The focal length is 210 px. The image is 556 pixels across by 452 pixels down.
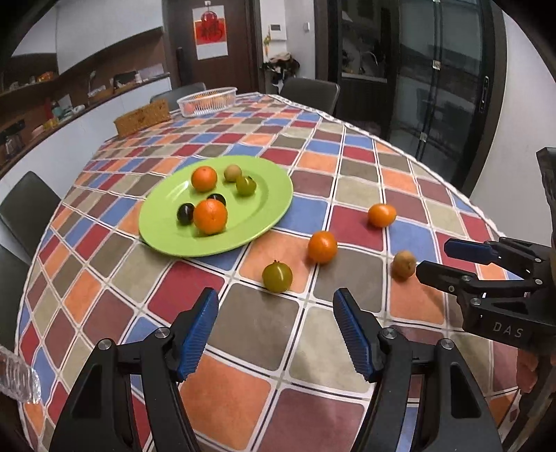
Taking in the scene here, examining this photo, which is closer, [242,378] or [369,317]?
[369,317]

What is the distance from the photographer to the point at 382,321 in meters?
0.167

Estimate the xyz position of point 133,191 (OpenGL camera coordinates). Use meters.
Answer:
(-0.277, 0.088, -0.344)

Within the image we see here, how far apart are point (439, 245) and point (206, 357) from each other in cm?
29.5

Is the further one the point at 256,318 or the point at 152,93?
the point at 152,93

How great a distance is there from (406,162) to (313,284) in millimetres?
358

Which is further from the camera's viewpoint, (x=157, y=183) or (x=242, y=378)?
(x=157, y=183)

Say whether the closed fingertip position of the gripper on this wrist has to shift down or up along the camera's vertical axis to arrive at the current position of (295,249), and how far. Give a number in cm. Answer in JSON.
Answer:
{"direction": "up", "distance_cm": 2.1}

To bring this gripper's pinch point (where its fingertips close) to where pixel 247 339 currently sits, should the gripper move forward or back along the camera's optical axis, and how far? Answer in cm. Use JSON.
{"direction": "forward", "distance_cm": 3.4}

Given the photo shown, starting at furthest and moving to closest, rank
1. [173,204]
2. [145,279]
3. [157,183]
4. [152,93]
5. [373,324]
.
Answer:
[152,93], [157,183], [173,204], [145,279], [373,324]

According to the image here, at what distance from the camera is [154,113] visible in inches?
27.31

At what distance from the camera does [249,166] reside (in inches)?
13.01

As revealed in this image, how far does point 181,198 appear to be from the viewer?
0.976 ft

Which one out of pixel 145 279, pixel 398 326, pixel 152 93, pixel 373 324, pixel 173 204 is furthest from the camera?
pixel 152 93

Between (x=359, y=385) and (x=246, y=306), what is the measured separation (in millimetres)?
122

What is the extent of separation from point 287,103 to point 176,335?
0.873 meters

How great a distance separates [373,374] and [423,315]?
0.151 meters

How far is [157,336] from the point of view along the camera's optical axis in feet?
0.238

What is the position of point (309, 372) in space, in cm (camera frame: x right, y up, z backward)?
(2.6, -10.7, -14.2)

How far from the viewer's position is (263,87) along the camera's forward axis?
192.4 cm

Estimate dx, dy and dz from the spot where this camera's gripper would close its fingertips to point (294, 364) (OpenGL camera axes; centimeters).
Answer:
(1.5, -6.7, -1.8)

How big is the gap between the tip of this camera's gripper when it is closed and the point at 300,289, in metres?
0.071

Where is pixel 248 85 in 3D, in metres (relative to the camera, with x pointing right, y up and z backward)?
(-0.308, 1.724, -1.989)

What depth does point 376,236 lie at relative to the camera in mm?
237

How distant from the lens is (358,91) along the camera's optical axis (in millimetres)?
1759

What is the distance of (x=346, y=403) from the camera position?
0.395 ft

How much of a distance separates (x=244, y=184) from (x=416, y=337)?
0.269m
